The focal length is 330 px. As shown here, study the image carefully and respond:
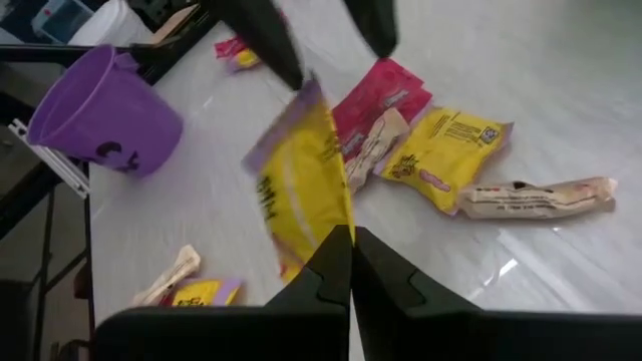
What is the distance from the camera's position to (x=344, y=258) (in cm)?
8.0

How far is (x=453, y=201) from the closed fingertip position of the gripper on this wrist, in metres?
0.13

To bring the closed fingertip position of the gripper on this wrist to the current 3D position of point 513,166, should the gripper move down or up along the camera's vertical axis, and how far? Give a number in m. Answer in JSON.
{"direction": "up", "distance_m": 0.029}

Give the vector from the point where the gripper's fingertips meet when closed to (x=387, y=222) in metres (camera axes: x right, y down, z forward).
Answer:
(0.040, 0.012, 0.139)

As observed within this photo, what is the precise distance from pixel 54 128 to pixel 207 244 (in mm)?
274

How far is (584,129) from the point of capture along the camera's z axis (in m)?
0.21

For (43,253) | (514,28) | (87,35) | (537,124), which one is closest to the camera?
(537,124)

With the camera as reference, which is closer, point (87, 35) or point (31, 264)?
point (87, 35)

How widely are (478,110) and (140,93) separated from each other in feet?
1.22

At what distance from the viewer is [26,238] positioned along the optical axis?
2568 mm

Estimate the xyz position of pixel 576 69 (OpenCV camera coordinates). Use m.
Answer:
(0.182, -0.080, 0.230)

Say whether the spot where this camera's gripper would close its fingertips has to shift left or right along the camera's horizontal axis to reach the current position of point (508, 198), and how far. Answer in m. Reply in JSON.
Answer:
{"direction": "right", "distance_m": 0.104}

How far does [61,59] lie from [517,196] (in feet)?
2.07

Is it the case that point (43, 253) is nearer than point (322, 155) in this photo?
No

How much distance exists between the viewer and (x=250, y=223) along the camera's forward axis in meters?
0.31

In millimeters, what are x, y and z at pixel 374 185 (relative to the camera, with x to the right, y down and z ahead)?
(43, 3, 268)

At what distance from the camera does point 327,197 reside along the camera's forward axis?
12.3cm

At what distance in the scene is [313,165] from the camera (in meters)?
0.13

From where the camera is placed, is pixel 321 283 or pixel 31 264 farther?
pixel 31 264

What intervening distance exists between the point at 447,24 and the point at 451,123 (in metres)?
0.12

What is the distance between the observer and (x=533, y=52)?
25.2cm

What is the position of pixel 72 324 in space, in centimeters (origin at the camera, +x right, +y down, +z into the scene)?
(-137.2, 78.5, 177.0)

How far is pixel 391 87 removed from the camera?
0.29 metres

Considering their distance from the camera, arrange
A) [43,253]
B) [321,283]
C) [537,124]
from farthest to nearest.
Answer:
[43,253]
[537,124]
[321,283]

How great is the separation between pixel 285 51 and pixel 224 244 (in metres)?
0.25

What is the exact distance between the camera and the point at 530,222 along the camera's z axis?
7.95 inches

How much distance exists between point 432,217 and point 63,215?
3002 millimetres
